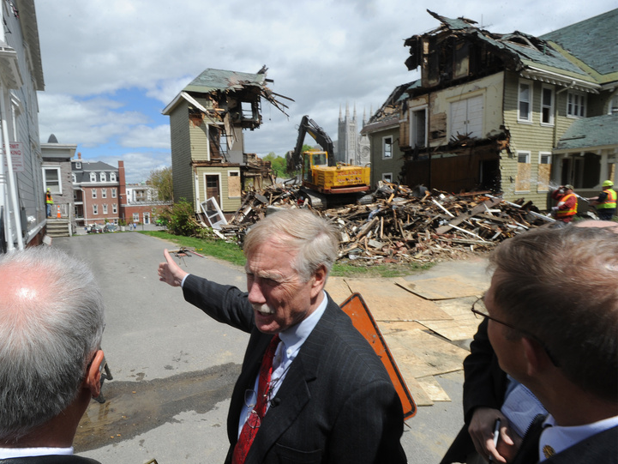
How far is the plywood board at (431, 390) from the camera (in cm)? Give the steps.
Edge pixels: (415, 379), (450, 401)
Real span: about 47.0 cm
Apparent span = sqrt((450 - 415)^2 + (401 - 379)^2) = 41 px
Focal length: about 390 px
Depth = focal length * real span / apparent span = 390 * 47.0 / 41 = 447.1 cm
